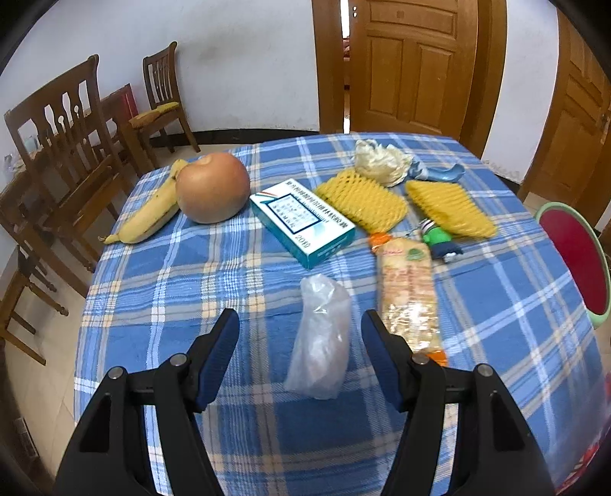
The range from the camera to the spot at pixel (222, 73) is 1120 mm.
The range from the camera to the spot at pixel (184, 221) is 230 mm.
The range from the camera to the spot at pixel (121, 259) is 202 mm.
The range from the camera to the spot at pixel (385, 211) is 197 mm.
